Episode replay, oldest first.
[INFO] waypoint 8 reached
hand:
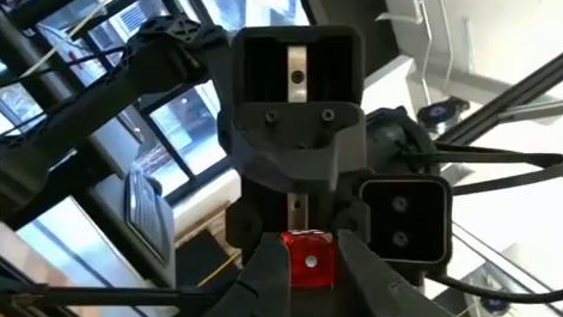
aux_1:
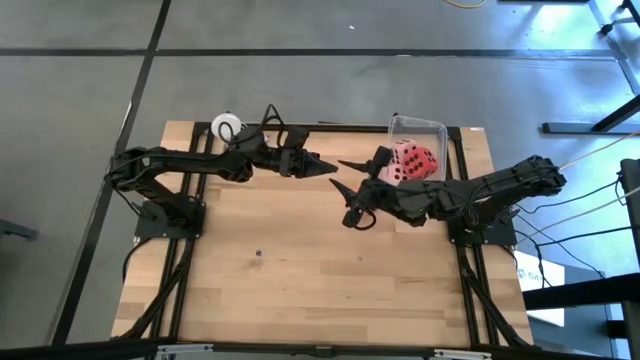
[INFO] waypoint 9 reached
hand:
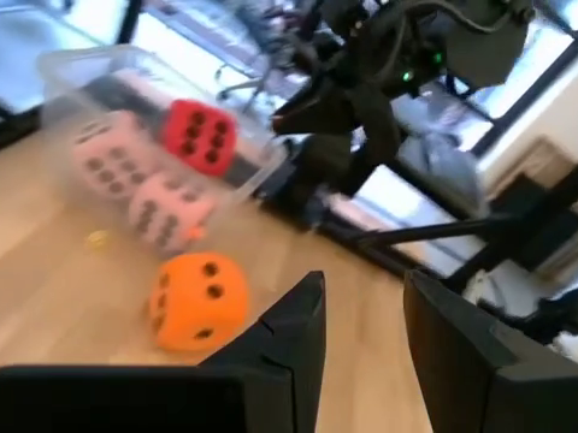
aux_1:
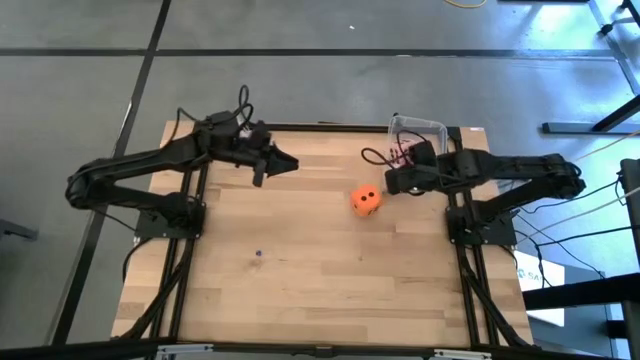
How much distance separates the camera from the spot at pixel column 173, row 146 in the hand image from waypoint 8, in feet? The range from the camera to the spot at pixel column 173, row 146 in the hand image from waypoint 8 is 11.0 feet.
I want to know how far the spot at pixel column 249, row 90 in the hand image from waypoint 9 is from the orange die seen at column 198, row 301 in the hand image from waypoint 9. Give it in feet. Between the spot at pixel column 249, row 90 in the hand image from waypoint 9 and the orange die seen at column 198, row 301 in the hand image from waypoint 9, the distance is 8.3 feet.
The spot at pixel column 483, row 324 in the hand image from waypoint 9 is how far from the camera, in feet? The estimated depth of the spot at pixel column 483, row 324 in the hand image from waypoint 9 from the camera is 0.2 feet.
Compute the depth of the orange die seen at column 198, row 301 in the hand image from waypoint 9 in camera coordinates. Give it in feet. The orange die seen at column 198, row 301 in the hand image from waypoint 9 appears at a camera distance of 1.3 feet.
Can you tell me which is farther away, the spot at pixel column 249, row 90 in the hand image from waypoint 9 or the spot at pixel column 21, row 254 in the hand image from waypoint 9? Of the spot at pixel column 249, row 90 in the hand image from waypoint 9 and the spot at pixel column 21, row 254 in the hand image from waypoint 9, the more remote from the camera is the spot at pixel column 249, row 90 in the hand image from waypoint 9.
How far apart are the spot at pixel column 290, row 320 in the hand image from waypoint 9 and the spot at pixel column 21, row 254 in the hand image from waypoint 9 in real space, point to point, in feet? The distance of the spot at pixel column 290, row 320 in the hand image from waypoint 9 from the spot at pixel column 21, row 254 in the hand image from waypoint 9 is about 1.4 feet.
